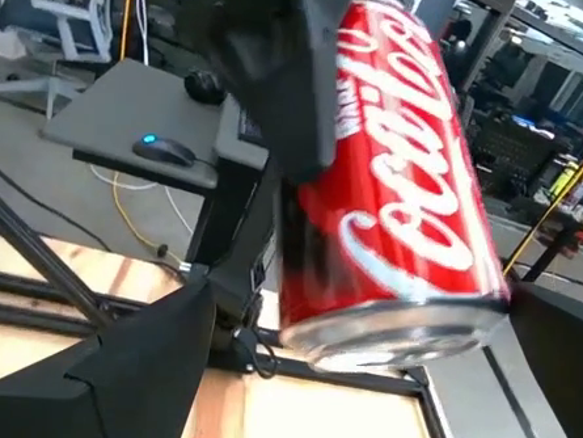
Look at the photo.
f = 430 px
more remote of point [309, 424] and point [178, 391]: Point [309, 424]
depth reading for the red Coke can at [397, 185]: 10.0 centimetres
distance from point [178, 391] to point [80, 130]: 95.9 centimetres
